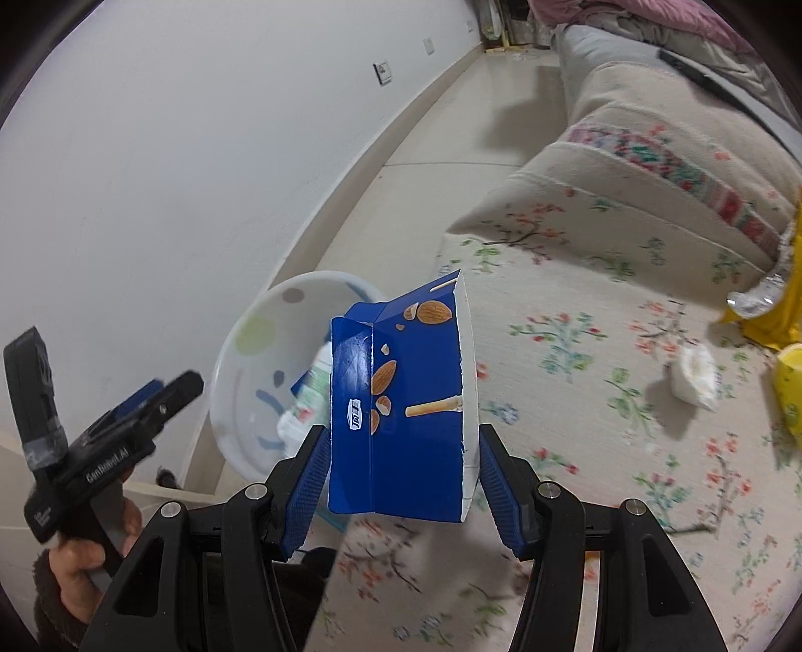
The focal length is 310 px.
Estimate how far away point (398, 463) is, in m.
0.12
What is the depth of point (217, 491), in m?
0.56
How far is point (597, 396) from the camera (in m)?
0.14
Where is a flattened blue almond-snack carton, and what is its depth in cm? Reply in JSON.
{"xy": [402, 402], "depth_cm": 12.2}
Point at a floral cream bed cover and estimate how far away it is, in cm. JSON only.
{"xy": [602, 352], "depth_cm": 15.1}
